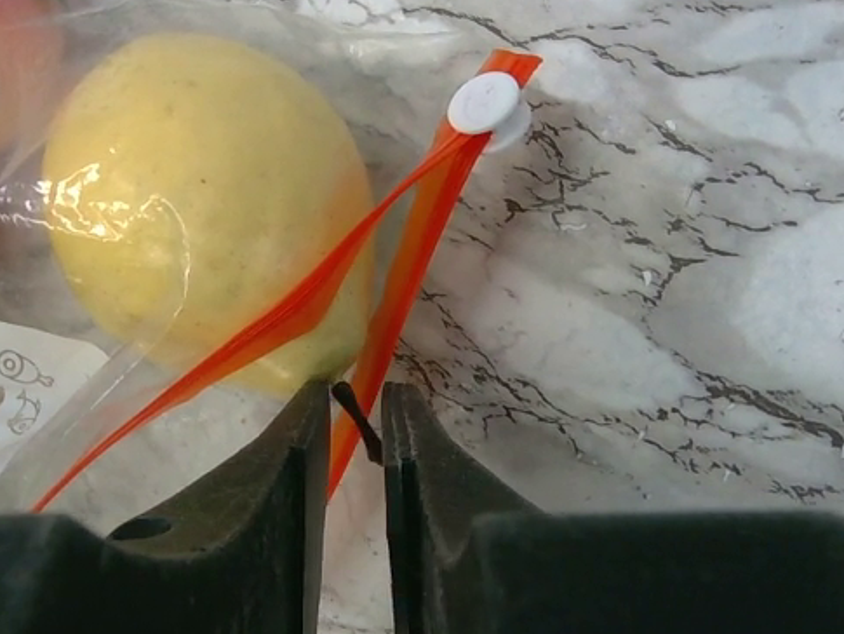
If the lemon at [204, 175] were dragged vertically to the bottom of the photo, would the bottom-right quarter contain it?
No.
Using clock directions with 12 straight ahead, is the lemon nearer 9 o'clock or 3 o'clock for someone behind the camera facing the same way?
9 o'clock.
